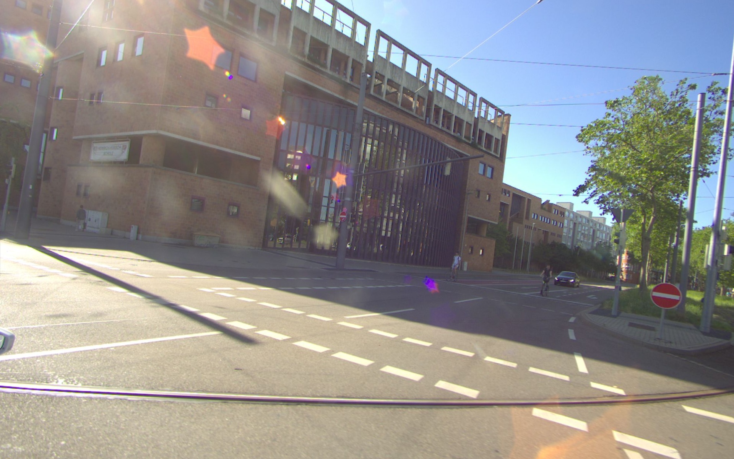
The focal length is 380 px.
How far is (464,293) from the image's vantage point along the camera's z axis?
16.3m

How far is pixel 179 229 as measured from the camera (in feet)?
79.0

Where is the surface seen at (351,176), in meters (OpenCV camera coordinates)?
(-1.01, -3.71, 22.93)

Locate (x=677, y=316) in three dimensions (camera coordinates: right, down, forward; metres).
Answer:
(12.73, 3.03, 15.53)

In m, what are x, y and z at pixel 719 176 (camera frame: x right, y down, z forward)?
(12.24, -2.12, 13.15)

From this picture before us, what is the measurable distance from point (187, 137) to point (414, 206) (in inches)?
742

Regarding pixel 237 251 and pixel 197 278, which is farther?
pixel 237 251

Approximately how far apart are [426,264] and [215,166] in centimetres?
2026

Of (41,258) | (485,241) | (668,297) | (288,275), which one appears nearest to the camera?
(668,297)

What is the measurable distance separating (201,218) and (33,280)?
57.8ft

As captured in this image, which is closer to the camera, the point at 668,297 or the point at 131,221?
the point at 668,297

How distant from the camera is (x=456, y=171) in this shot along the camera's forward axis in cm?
3981

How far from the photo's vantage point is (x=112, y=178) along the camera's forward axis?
999 inches

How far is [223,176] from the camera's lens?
2958cm

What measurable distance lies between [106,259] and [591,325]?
654 inches

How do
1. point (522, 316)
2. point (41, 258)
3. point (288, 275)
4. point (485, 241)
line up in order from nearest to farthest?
point (522, 316) → point (41, 258) → point (288, 275) → point (485, 241)

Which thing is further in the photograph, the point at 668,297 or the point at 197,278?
the point at 197,278

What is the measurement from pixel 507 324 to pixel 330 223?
21388 mm

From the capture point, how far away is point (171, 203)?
23648mm

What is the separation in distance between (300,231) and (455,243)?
21652mm

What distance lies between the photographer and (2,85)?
3599 cm

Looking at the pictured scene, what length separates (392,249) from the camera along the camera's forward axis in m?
32.4

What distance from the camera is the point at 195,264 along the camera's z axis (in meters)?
16.0
